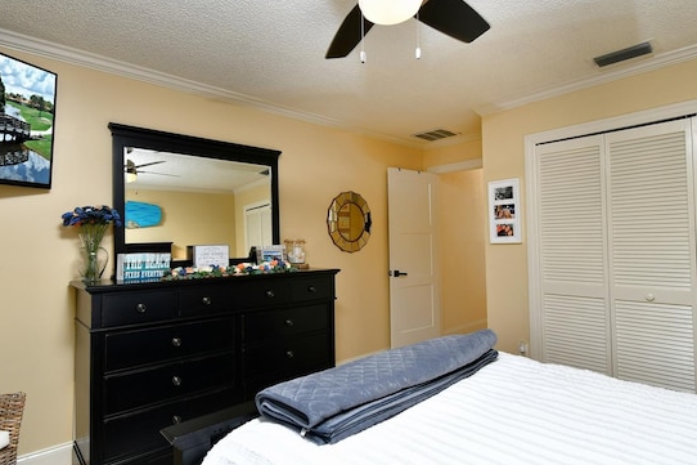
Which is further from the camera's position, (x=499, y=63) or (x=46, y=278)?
(x=499, y=63)

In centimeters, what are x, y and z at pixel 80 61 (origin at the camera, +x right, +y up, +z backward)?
(-172, 109, -232)

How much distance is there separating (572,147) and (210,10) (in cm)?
283

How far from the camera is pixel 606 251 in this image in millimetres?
2997

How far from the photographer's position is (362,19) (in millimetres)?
1678

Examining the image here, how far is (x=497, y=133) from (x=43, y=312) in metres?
3.80

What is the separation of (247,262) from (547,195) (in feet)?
8.41

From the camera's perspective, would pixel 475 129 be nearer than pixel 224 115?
No

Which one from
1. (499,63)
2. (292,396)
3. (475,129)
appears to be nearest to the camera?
(292,396)

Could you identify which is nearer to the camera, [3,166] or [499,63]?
[3,166]

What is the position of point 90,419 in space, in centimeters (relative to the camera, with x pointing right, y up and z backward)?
(-136, -98, -192)

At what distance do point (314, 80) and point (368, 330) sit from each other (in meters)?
2.56

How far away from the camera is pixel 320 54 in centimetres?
250

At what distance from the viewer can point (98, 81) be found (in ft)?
7.97

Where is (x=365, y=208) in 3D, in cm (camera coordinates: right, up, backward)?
(18, 27, -417)

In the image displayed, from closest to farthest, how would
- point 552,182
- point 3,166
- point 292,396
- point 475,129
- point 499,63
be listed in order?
1. point 292,396
2. point 3,166
3. point 499,63
4. point 552,182
5. point 475,129

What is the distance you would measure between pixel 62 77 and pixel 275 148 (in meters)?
1.62

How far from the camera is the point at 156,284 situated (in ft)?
6.92

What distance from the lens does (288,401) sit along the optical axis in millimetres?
1197

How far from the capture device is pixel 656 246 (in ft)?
9.20

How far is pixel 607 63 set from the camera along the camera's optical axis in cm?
282

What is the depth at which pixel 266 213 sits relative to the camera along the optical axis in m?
3.28

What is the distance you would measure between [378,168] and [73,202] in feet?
9.74
